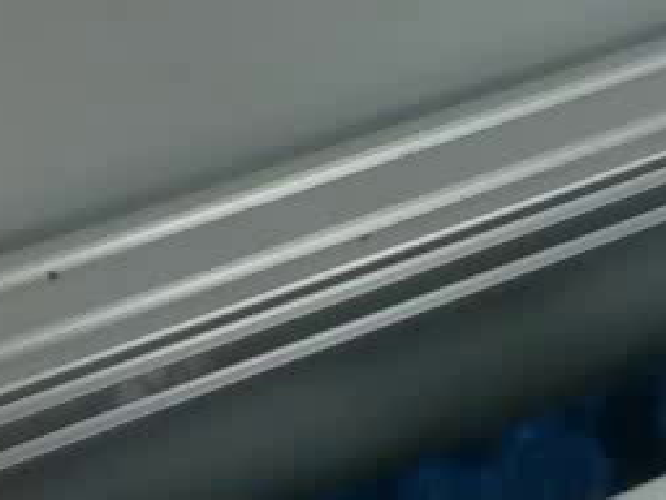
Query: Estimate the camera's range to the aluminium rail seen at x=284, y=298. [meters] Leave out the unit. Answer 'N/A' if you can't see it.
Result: 0.550
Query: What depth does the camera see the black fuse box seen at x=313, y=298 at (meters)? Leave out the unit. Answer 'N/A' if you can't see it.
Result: N/A
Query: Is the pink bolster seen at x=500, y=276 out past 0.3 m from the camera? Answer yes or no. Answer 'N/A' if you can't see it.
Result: N/A
